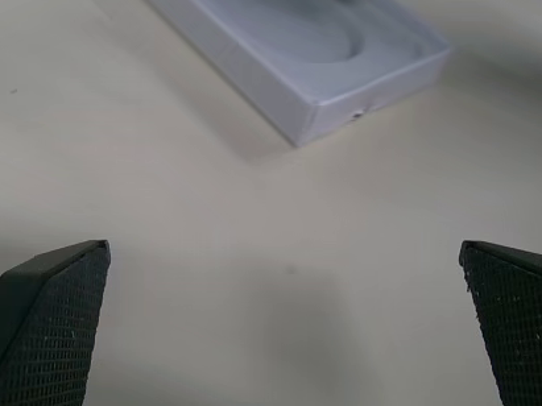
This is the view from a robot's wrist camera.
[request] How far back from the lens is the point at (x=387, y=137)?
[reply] 0.221 meters
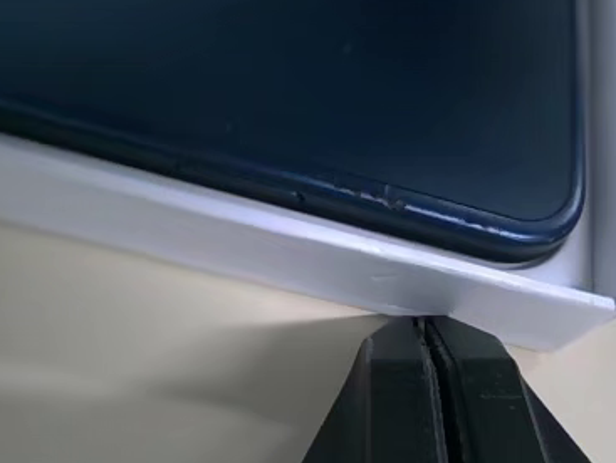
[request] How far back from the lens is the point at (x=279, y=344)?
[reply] 0.097 meters
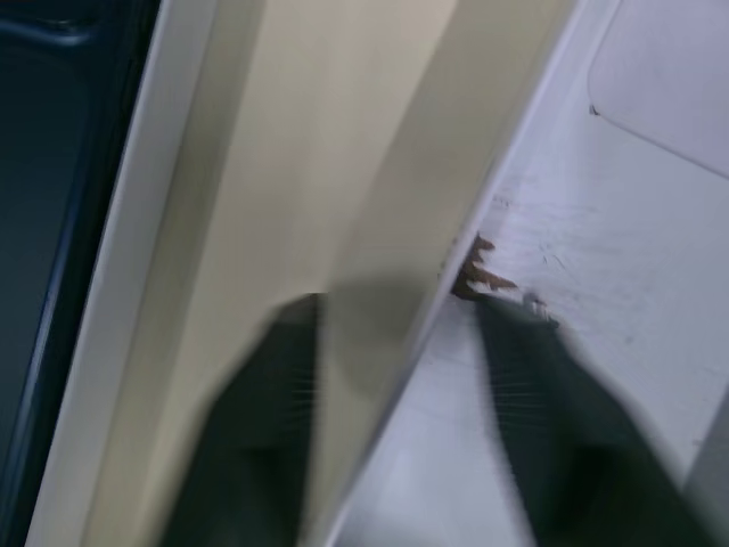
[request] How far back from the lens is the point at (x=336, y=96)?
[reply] 0.116 meters
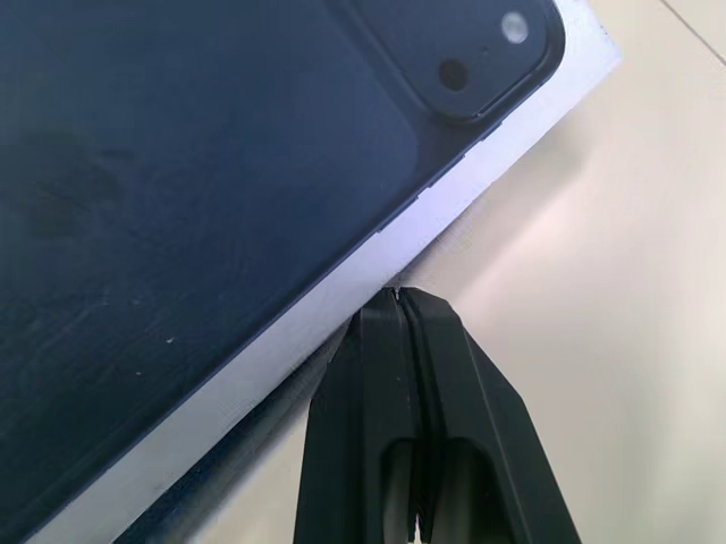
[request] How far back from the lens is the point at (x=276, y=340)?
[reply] 0.081 meters
